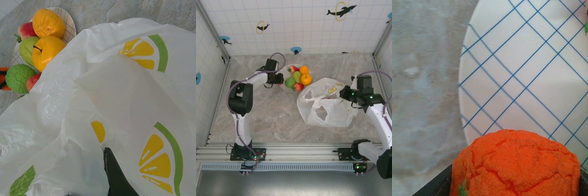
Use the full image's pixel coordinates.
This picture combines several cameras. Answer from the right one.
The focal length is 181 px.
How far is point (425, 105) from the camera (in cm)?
11.8
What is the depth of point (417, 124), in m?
0.117
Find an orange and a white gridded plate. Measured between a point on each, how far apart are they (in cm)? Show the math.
Orange: pixel (517, 170), depth: about 7.1 cm
White gridded plate: pixel (514, 69), depth: about 12.4 cm
Offset across the image: about 5.2 cm
Depth offset = 12.4 - 7.1 = 5.3 cm
Total distance = sqrt(offset across the image^2 + depth offset^2) = sqrt(5.2^2 + 5.3^2) = 7.4 cm
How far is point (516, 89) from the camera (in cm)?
12.3
